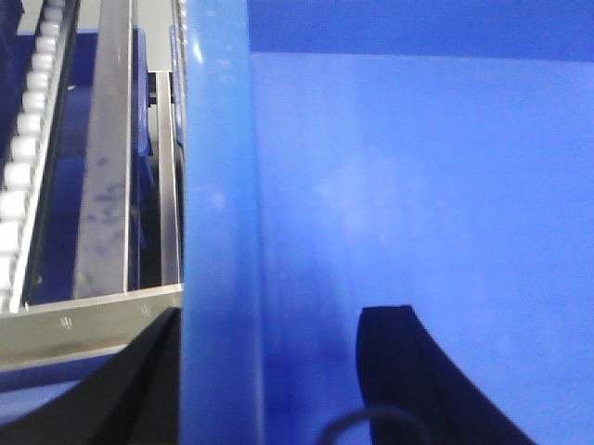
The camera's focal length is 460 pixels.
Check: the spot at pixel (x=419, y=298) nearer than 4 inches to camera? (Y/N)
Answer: N.
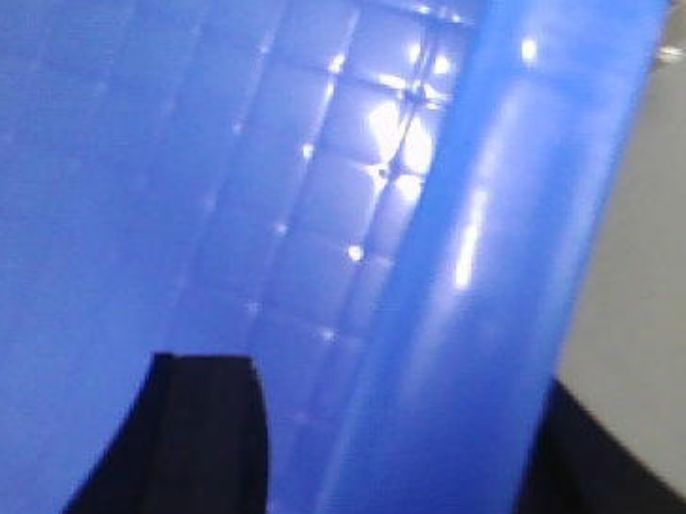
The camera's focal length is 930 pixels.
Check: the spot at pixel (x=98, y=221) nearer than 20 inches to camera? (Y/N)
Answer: Y.
